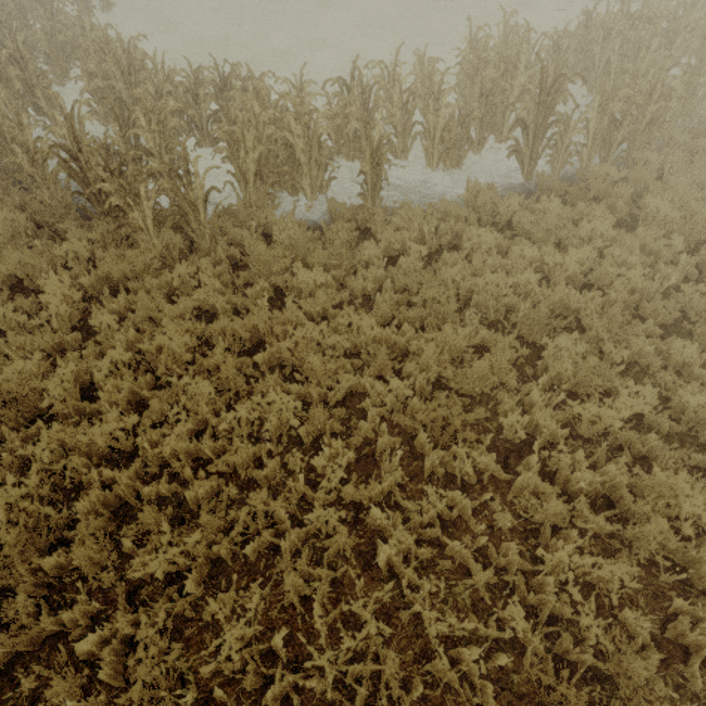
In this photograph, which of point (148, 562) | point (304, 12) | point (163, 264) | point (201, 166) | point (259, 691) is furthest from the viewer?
point (304, 12)

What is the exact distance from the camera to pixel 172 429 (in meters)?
5.59

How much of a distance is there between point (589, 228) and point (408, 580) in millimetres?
5647

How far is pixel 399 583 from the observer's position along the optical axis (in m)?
4.61

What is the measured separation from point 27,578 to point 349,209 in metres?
6.03

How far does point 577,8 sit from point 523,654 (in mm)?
19786

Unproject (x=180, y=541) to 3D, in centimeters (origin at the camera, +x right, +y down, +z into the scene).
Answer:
(-171, 187, 474)

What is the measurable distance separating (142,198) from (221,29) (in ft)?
42.1

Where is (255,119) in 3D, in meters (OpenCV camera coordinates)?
(-1.73, -4.12, 8.34)

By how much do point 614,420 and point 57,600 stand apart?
5.81 meters

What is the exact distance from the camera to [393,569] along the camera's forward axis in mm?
4690

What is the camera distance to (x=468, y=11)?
16.4 metres

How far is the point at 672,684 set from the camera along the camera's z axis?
410 centimetres

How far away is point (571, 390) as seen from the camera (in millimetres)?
5941

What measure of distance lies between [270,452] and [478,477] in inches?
92.7

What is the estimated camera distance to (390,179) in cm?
935

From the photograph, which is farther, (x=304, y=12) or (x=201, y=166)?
(x=304, y=12)

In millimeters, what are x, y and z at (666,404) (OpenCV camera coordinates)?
(3772, 617, 5802)

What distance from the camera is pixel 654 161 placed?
8.33 metres

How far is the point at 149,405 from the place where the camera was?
19.4 ft

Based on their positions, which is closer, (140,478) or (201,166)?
(140,478)

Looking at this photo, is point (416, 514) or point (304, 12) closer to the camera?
point (416, 514)

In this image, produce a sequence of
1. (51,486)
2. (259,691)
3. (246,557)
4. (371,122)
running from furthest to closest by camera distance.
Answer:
(371,122), (51,486), (246,557), (259,691)
